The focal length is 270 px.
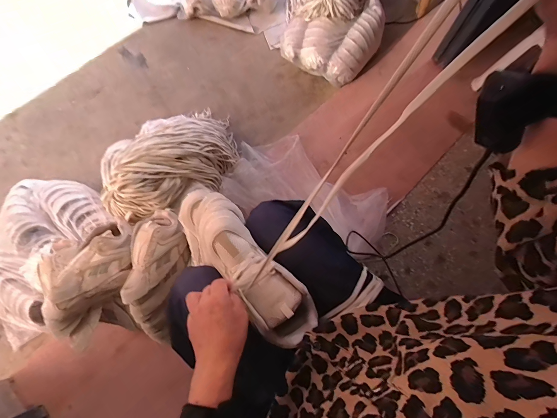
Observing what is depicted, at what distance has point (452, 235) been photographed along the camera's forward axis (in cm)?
99.5

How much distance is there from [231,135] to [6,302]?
916 millimetres

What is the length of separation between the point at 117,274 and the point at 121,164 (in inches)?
11.08

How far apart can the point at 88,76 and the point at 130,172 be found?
909mm

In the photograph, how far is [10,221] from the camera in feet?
2.779

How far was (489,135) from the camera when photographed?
0.241 meters

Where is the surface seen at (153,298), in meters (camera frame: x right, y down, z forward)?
(-0.309, 0.223, 0.674)

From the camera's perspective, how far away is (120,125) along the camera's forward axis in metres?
1.176

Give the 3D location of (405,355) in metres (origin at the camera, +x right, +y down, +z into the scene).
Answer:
(0.126, 0.145, 0.269)

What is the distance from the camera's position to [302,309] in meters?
0.452

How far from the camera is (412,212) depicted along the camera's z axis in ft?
3.339

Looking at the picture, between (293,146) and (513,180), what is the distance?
808mm

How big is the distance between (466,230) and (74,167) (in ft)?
5.072

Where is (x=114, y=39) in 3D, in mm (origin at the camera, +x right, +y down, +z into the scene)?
(-1025, -1059, 1697)

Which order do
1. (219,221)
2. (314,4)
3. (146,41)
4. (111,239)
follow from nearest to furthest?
(219,221) → (111,239) → (314,4) → (146,41)

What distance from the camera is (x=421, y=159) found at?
1.112m

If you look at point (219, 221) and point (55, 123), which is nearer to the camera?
point (219, 221)

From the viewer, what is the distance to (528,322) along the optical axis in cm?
24.4

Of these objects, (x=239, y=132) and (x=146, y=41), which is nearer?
(x=239, y=132)

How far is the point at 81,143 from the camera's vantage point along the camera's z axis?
3.789ft

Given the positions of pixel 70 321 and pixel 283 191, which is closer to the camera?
pixel 70 321

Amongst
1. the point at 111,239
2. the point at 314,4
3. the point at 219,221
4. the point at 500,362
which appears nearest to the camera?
the point at 500,362

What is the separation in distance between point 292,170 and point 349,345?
0.754 meters
